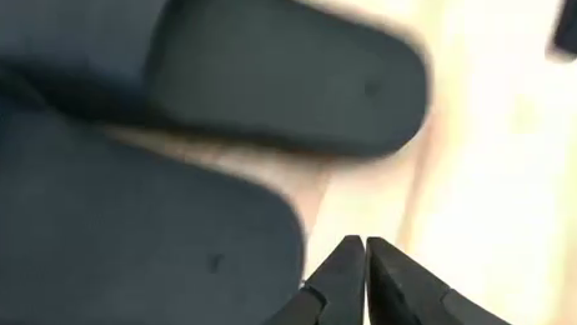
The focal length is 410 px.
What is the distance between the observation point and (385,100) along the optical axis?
0.696 feet

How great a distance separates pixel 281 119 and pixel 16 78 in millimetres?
110

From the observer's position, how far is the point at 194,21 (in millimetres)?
203

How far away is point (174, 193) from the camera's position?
0.178 m

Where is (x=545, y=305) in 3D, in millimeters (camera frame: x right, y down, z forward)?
(149, 83, 216)

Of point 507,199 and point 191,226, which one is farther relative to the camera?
point 507,199

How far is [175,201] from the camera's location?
177 millimetres

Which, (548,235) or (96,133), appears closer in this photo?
(96,133)

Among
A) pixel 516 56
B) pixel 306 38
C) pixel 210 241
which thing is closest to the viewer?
pixel 210 241

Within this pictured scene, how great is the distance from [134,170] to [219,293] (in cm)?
6.3

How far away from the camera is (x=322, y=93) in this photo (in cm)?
20.6

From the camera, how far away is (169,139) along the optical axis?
210mm

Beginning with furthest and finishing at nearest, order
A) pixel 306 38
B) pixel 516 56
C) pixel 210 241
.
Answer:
pixel 516 56 > pixel 306 38 > pixel 210 241

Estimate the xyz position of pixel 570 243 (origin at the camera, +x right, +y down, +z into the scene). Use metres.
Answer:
(0.173, 0.049, 0.230)

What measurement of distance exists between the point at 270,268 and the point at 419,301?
0.375ft

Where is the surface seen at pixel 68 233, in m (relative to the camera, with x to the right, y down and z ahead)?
(-0.087, 0.028, 0.169)

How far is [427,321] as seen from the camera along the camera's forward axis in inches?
2.33

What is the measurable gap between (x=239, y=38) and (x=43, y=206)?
114 millimetres

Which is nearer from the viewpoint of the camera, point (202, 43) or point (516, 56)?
point (202, 43)

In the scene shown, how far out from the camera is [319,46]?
0.698 ft

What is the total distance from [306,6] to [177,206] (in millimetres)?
124

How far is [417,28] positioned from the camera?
0.253 m

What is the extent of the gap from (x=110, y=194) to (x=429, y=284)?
144mm
